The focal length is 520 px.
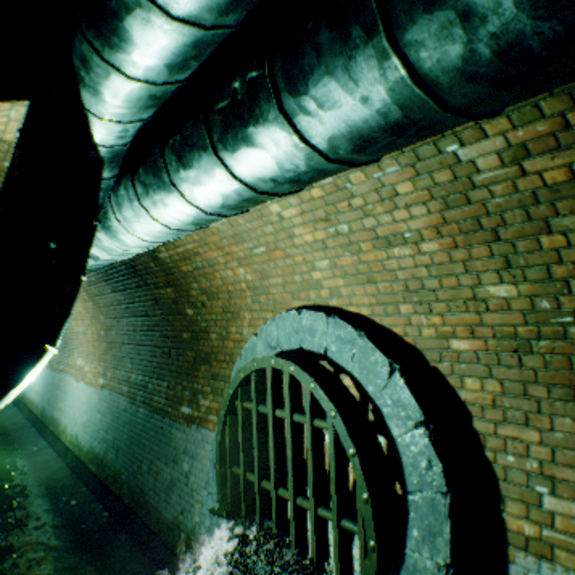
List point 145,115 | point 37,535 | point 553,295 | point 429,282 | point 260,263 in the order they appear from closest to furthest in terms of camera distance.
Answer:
point 145,115 → point 553,295 → point 429,282 → point 260,263 → point 37,535

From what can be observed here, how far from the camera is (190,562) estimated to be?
657 cm

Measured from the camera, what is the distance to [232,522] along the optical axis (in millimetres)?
5560

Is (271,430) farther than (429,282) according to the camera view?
Yes

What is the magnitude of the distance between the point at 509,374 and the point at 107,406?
947 cm

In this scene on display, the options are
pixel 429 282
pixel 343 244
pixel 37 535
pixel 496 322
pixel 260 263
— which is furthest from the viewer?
pixel 37 535

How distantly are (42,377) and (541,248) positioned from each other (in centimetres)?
1868

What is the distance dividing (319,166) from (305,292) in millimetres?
3191

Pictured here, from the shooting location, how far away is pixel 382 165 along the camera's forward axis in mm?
3442

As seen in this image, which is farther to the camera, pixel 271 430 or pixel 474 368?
pixel 271 430

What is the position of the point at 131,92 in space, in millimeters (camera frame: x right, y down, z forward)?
(-713, -888, 2285)

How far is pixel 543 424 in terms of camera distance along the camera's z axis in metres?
3.30

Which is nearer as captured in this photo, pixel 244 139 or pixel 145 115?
pixel 244 139

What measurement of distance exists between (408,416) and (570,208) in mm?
1806

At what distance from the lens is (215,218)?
277 centimetres

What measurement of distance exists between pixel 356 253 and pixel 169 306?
4545 mm

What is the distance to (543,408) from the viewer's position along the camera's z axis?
3.30m

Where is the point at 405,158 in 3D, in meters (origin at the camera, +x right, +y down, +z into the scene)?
(0.74, -0.82, 3.29)

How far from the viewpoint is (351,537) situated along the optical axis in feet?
13.7

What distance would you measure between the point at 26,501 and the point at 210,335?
5.79 meters

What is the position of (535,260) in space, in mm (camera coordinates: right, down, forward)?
(1455, -166, 3115)

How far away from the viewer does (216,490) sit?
591cm

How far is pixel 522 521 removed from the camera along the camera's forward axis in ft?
10.9
